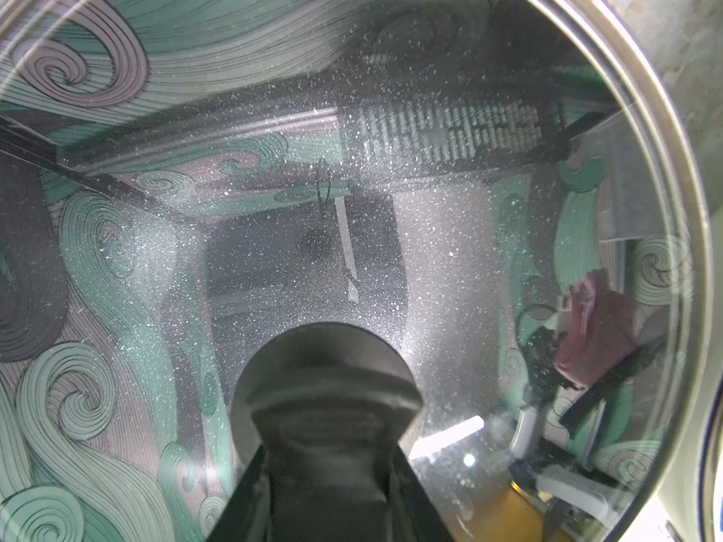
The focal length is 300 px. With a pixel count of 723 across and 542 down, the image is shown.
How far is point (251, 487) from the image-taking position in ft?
0.225

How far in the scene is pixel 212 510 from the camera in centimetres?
17.8

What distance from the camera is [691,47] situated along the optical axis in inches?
7.88

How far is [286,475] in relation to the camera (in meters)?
0.072

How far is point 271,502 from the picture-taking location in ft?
0.242

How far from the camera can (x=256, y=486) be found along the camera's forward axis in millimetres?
69

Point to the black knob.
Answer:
[326,374]
